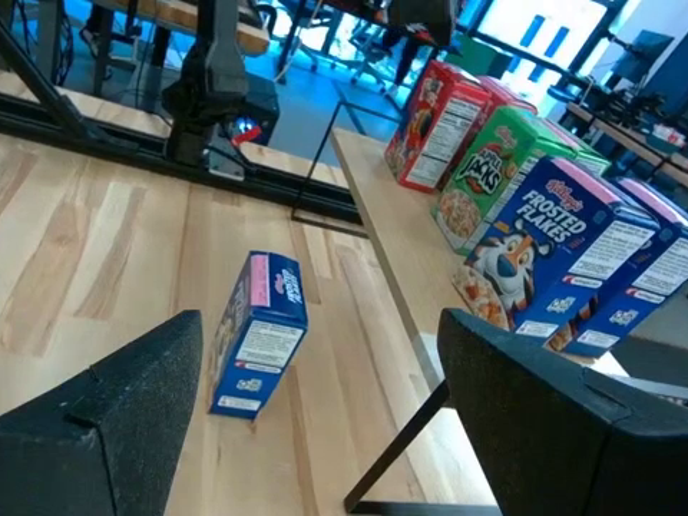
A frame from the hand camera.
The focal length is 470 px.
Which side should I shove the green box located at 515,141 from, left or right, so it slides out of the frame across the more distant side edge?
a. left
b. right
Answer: b. right
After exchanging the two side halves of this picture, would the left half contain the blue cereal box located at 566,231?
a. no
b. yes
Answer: b. yes
